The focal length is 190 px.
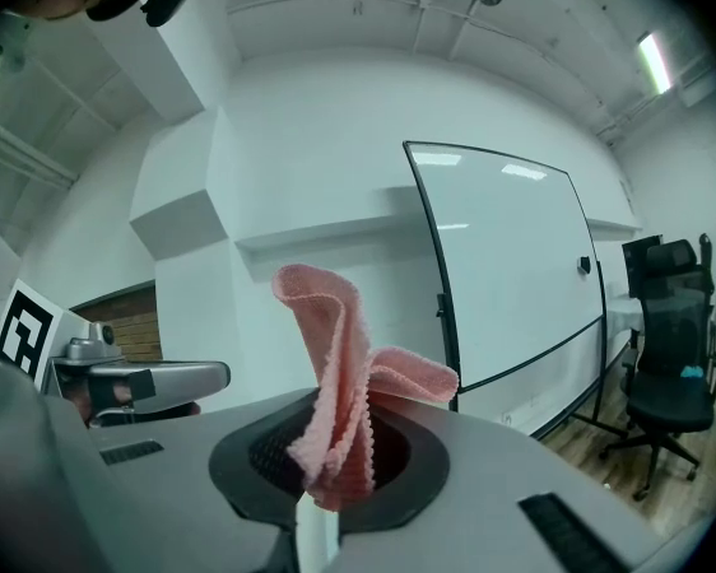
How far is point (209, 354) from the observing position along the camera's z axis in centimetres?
56.1

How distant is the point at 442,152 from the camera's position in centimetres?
63.6

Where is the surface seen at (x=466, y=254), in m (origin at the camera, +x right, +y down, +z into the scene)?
(0.360, -0.108, 0.590)

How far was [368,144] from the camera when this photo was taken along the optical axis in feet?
2.538

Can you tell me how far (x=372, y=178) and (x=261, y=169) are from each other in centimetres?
47.6

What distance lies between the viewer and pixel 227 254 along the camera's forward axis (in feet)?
2.001

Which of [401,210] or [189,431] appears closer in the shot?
[189,431]

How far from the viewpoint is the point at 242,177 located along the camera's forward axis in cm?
67.7

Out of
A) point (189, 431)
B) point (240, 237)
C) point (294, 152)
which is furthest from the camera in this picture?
point (294, 152)

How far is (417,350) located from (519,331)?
1.397ft

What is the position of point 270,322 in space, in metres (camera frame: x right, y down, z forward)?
(-0.375, 0.157, 0.768)

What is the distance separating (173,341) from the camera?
545 mm

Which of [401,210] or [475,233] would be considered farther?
[401,210]

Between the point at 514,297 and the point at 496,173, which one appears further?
the point at 496,173

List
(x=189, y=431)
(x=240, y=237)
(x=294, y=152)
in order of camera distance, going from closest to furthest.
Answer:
1. (x=189, y=431)
2. (x=240, y=237)
3. (x=294, y=152)

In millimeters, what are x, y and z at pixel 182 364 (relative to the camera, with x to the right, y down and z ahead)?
(-124, 56, 99)

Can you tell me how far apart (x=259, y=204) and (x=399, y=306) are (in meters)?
0.731

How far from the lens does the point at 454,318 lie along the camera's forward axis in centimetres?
55.4

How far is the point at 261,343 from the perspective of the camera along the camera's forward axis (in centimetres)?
75.0

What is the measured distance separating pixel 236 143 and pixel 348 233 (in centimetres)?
71.6

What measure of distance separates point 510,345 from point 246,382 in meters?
0.944

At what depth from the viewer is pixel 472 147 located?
26.12 inches

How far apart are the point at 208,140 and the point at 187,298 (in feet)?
2.038
